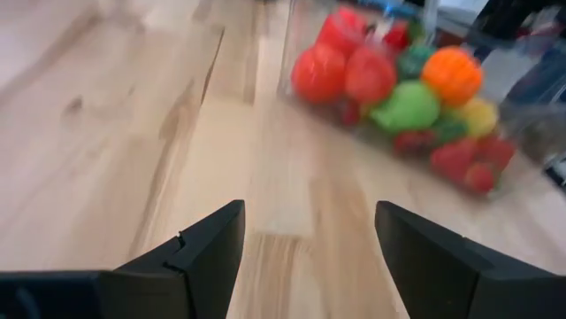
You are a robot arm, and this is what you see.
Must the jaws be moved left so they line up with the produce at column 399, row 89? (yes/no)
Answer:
No
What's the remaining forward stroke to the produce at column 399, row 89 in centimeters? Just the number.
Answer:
16.1
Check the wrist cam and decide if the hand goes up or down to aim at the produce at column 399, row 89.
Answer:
up
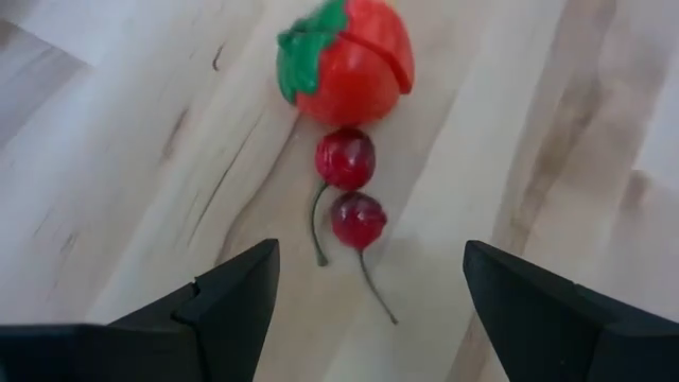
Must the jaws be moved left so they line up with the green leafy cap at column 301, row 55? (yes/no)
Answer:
Yes
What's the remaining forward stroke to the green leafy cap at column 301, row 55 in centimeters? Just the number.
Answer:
1.7
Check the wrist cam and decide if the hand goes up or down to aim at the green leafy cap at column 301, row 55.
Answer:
up
